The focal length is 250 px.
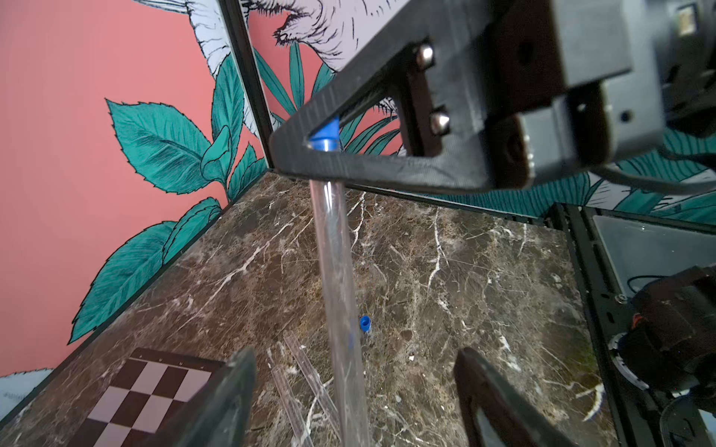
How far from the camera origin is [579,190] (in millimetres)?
521

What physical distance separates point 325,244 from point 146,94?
1.782ft

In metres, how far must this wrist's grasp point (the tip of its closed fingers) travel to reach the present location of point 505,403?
0.050

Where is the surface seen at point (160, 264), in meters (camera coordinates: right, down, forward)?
(-0.399, 0.093, 0.523)

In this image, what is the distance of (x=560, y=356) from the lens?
343 mm

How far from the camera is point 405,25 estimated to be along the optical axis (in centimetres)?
8.5

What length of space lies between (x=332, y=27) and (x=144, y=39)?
0.336 meters

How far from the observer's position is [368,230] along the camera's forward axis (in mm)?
533

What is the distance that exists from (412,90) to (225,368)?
11.4cm

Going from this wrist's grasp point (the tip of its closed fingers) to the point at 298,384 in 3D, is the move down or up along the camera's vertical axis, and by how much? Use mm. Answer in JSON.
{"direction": "down", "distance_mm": 163}

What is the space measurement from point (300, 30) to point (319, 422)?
65.2 cm

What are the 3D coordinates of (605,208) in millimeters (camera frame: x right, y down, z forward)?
(531, -17, 524)

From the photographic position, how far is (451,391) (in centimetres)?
32.3

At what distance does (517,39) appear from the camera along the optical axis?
0.074 meters

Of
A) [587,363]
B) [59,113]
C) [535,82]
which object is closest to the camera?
[535,82]

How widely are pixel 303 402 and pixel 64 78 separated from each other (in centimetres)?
53.9

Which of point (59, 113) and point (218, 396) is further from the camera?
point (59, 113)

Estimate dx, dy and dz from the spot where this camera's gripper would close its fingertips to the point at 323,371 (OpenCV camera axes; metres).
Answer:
(-0.040, 0.152, 0.254)

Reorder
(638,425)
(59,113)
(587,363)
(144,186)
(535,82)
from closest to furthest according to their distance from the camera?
(535,82) → (638,425) → (587,363) → (59,113) → (144,186)

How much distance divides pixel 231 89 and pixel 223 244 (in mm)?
353

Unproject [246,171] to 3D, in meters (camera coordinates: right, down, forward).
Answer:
(-0.296, -0.119, 0.706)

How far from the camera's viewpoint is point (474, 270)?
44.7 centimetres

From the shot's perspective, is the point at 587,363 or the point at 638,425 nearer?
the point at 638,425

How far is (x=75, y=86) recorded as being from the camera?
0.368 meters

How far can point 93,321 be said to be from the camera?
43.2 centimetres

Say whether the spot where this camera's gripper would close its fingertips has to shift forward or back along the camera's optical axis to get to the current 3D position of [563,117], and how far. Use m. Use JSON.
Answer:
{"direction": "back", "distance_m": 0.029}

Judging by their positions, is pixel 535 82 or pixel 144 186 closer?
pixel 535 82
